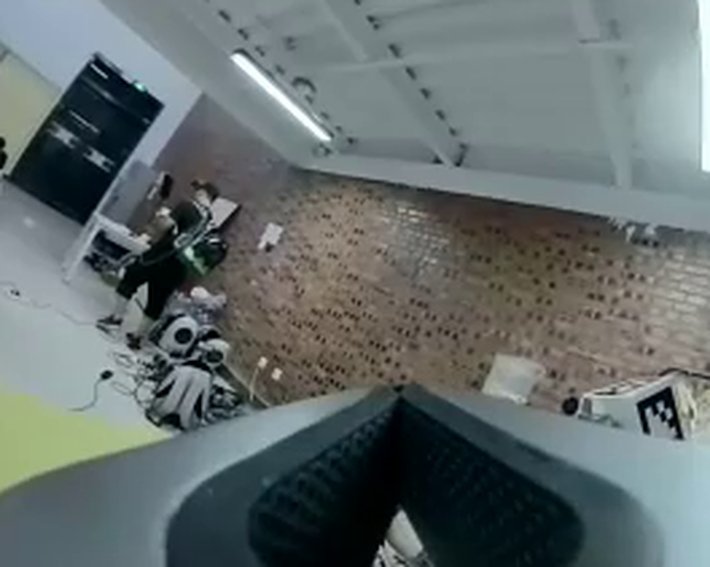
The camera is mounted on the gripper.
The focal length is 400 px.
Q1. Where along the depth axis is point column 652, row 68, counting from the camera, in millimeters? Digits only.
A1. 1619

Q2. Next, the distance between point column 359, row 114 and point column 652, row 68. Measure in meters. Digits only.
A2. 2.794

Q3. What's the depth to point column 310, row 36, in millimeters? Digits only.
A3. 2864

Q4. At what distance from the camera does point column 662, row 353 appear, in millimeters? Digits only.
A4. 2030

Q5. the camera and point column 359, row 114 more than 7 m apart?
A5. Nope.

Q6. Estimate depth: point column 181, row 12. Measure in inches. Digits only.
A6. 124.6

